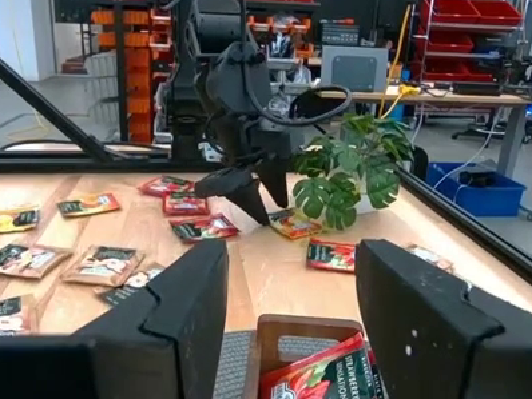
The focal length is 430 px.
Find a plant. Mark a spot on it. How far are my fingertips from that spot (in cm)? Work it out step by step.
Where the fingertips would meet: pixel (291, 247), depth ~ 10.9 cm
Plant: pixel (349, 167), depth ~ 56.0 cm
Ahead = object depth - fingertip depth = 56.0 - 10.9 = 45.1 cm
Right of the fingertips ~ 11.9 cm
Down from the fingertips ~ -2.7 cm
Distance = sqrt(ahead**2 + right**2 + down**2) = sqrt(45.1**2 + 11.9**2 + (-2.7)**2) = 46.7 cm
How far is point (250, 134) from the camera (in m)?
0.530
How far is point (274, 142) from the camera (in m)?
0.524
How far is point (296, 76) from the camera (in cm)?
234.0
